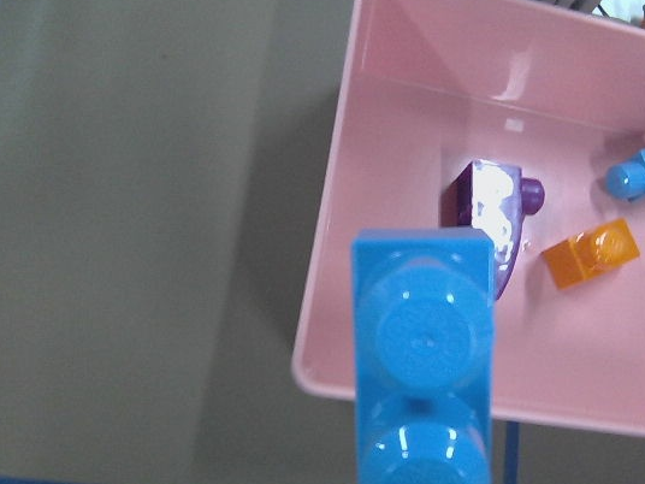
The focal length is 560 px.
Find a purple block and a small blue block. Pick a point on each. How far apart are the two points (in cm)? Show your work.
Purple block: at (495, 198), depth ~ 38.9 cm
Small blue block: at (422, 285), depth ~ 11.0 cm
Gap across the image ~ 8.9 cm
Depth gap = 38.9 - 11.0 = 27.9 cm
Distance = sqrt(gap across the image**2 + depth gap**2) = sqrt(8.9**2 + 27.9**2) = 29.3 cm
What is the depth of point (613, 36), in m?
0.356
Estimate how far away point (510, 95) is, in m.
0.429
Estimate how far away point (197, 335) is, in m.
0.363
